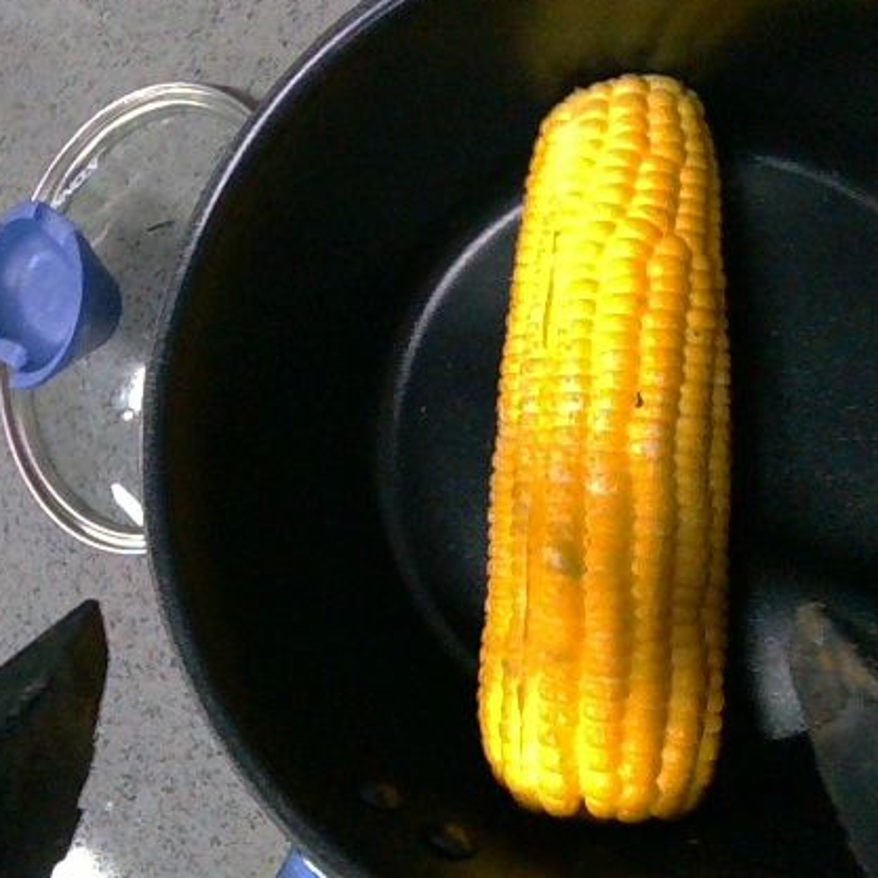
The axial distance from the jaws to the lid seen at (110, 211) is 9.8 inches.
The lateral offset of the lid seen at (110, 211) from the gripper fingertips is 4.2 inches to the left.
In the plane perpendicular to the gripper's axis, the tool must move to align with the corn seen at (601, 695) by 1.5 inches to the right and 2.2 inches down.
Moving straight along its axis, the tool tip reaches the level of the corn seen at (601, 695) after 1.5 inches.
